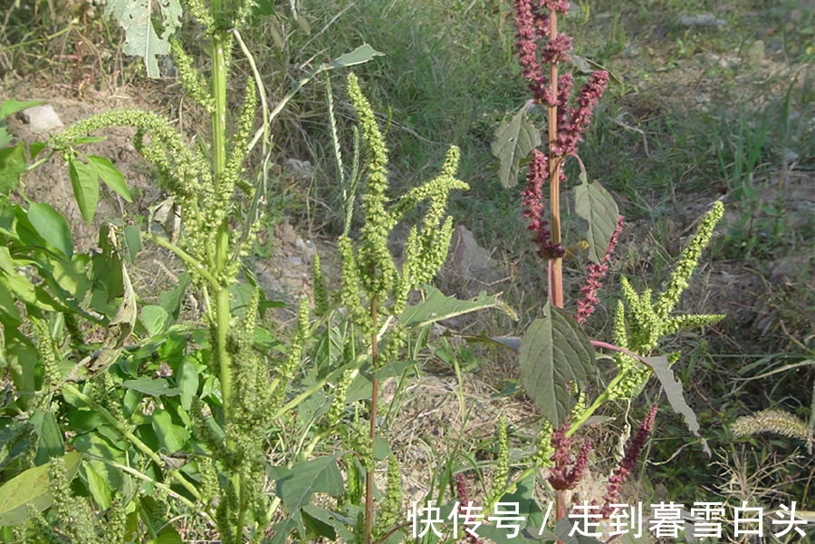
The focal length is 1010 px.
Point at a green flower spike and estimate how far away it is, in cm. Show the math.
Pixel: (382, 220)
Opposite edges: (355, 77), (369, 331)
Span in pixels = √((369 − 355)² + (331 − 77)²) = 254 px
Physical span ≈ 23.7 cm
Depth = focal length × physical span / span in pixels = 1010 × 23.7 / 254 = 94.2 cm
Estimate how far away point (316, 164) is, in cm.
258.3
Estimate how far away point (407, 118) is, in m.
2.64
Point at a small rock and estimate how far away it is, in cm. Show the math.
Pixel: (702, 21)
Opposite edges: (679, 20), (726, 22)
Span in pixels = √((726 − 679)² + (22 − 20)²) = 47 px
Physical span ≈ 14.9 cm
Depth = focal length × physical span / span in pixels = 1010 × 14.9 / 47 = 320.2 cm
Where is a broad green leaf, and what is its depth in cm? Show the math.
Pixel: (554, 363)
Opposite edges: (552, 425), (557, 307)
Span in pixels = √((557 − 552)² + (425 − 307)²) = 118 px
Physical span ≈ 11.5 cm
Depth = focal length × physical span / span in pixels = 1010 × 11.5 / 118 = 98.4 cm
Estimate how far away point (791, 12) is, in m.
3.19
